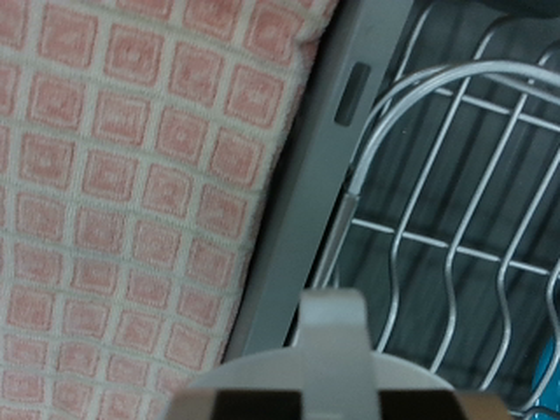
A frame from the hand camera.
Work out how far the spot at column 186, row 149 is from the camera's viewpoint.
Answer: 19.9 centimetres
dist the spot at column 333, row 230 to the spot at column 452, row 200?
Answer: 12.5 centimetres
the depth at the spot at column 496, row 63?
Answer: 17.6 centimetres
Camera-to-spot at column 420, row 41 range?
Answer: 26.4 centimetres
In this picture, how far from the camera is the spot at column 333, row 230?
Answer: 19.2 centimetres
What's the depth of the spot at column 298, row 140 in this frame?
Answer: 19.8 centimetres
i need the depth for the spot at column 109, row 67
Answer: 18.8 centimetres
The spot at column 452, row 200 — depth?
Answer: 29.3 centimetres
